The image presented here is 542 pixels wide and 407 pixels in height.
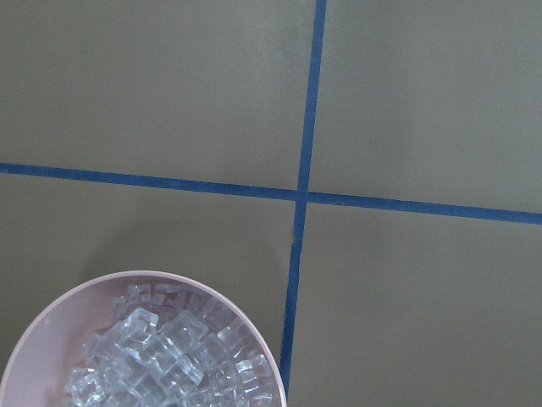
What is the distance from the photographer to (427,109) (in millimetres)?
368

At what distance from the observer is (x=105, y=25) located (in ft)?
1.280

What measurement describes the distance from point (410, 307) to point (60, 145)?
0.366m

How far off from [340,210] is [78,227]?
250mm

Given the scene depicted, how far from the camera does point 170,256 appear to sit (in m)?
0.369

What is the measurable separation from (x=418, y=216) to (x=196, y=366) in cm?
23.3

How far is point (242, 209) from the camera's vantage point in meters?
0.370

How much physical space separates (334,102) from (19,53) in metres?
0.318

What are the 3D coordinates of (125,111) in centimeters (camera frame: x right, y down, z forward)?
(-14.3, -8.8, 38.2)

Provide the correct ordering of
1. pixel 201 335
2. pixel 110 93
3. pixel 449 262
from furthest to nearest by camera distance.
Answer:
pixel 110 93, pixel 449 262, pixel 201 335

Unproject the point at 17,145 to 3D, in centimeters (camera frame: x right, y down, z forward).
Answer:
(-25.1, -5.6, 38.5)

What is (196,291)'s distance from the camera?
0.991ft

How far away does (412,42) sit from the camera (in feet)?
1.226

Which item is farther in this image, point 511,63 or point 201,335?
point 511,63

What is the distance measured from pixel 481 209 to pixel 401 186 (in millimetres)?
74

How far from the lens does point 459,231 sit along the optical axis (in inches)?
14.12

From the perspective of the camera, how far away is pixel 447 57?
0.371 metres

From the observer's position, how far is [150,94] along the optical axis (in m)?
0.382

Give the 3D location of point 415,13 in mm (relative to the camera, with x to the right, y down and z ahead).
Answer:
(138, -182, 376)

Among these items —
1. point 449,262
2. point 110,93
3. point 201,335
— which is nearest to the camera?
point 201,335

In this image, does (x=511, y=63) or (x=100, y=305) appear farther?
(x=511, y=63)

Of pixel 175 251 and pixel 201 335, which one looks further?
pixel 175 251

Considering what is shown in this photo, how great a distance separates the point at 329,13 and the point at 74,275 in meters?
0.351
